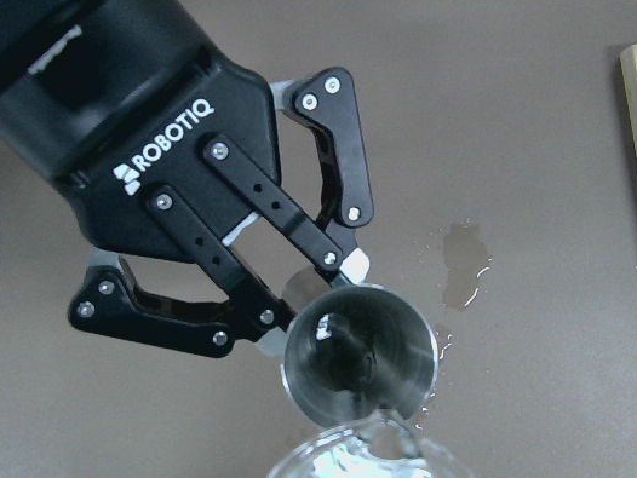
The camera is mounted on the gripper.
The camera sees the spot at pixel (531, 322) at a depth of 39.6 centimeters.
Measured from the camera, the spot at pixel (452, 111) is 40.5 centimeters away.
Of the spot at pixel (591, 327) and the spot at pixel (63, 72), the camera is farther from the spot at pixel (591, 327).
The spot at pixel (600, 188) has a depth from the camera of 40.2 centimeters.
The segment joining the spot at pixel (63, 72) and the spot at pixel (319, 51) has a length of 26.8 centimeters.
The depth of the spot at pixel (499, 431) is 39.2 centimeters.
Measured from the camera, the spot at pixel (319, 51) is 40.6 centimeters away.
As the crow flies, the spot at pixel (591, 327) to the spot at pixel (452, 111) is 18.2 centimeters.
